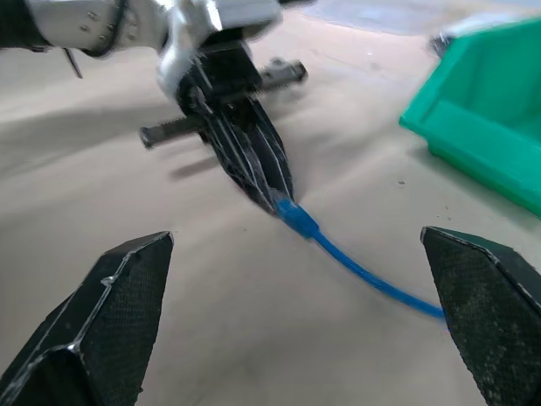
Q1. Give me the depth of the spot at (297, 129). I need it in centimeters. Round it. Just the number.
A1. 26

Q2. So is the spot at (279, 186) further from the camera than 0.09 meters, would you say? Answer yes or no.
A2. yes

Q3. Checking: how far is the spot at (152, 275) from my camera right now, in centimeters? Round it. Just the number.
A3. 9

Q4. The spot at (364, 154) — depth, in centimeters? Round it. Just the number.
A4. 23

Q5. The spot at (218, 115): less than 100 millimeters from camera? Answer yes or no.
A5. no

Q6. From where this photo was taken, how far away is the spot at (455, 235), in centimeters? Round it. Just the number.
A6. 9

